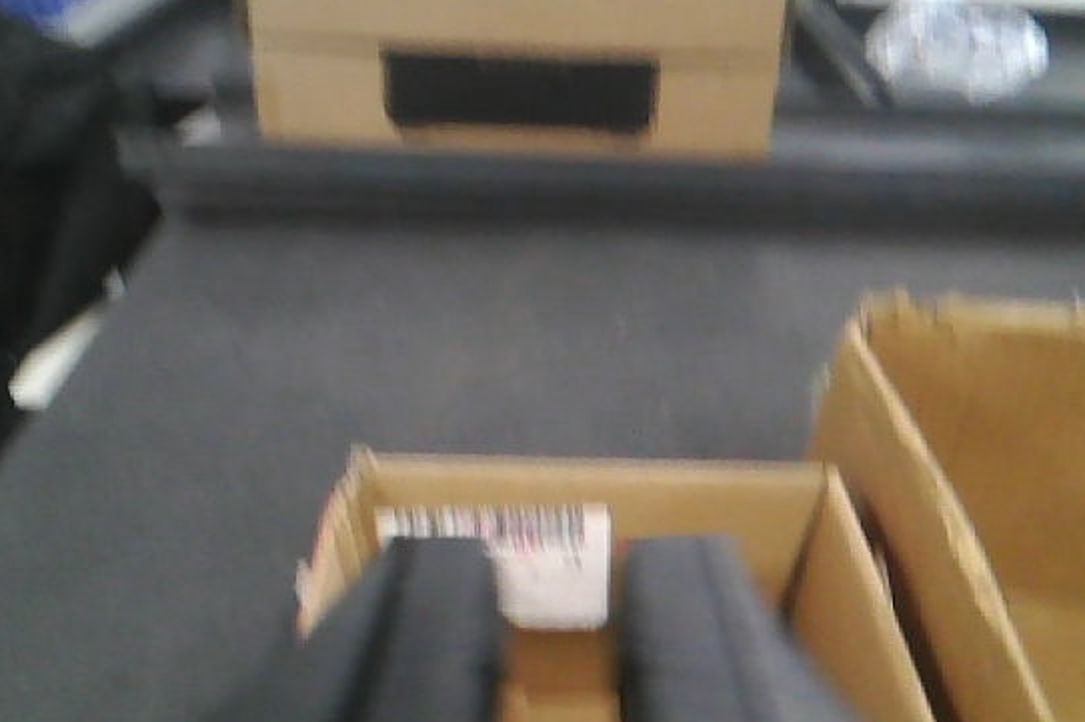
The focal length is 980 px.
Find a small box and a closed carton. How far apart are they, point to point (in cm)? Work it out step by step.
Small box: pixel (827, 561), depth ≈ 42.2 cm
Closed carton: pixel (517, 1), depth ≈ 85.3 cm
Offset across the image ≈ 40.5 cm
Depth offset = 85.3 − 42.2 = 43.1 cm
Total distance = √(offset across the image² + depth offset²) = √(40.5² + 43.1²) = 59.1 cm
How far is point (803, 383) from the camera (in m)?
0.745
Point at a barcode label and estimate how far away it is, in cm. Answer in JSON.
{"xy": [529, 549], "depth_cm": 41.4}
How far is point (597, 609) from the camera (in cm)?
43.9
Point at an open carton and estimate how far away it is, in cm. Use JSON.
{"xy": [1049, 481], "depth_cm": 52.6}
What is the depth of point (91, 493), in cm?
61.4
